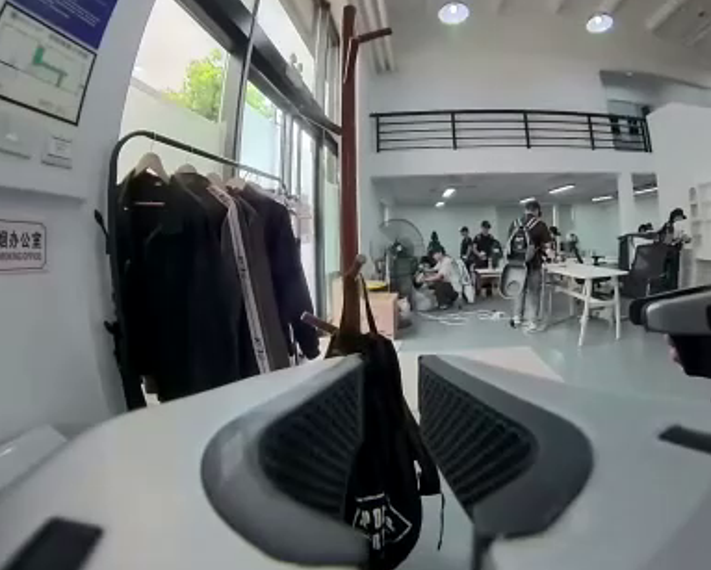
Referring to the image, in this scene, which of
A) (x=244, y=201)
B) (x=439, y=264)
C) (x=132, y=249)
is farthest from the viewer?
(x=439, y=264)

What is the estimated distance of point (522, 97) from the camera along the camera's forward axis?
12.832 feet

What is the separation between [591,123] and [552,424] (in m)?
6.573

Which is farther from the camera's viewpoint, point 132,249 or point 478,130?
point 478,130

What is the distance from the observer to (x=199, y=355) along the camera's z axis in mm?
722

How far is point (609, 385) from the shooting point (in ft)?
5.375

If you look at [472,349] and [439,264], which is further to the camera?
[439,264]

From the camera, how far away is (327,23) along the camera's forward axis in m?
2.888

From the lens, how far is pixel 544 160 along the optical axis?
4127 millimetres

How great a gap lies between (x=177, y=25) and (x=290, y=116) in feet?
4.561

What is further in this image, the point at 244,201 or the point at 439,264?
the point at 439,264

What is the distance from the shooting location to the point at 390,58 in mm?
4154

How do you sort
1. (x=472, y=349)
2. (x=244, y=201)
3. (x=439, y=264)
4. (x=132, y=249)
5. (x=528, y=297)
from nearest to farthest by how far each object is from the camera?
1. (x=132, y=249)
2. (x=244, y=201)
3. (x=472, y=349)
4. (x=528, y=297)
5. (x=439, y=264)

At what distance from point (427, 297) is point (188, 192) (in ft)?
13.036

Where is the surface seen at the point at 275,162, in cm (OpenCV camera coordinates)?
(-70.0, -101.4, 219.7)

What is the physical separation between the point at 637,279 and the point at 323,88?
4.589m

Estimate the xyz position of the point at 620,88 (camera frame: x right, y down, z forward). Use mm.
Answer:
(5510, -3825, 3330)

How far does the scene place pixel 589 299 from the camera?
230.1 cm

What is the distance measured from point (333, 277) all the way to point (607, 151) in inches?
224.23

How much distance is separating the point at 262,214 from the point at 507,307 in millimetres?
4083

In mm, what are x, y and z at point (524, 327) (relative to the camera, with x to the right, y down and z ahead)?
(2076, 607, 3180)

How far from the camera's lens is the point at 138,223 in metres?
0.693

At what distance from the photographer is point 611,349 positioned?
212.7cm
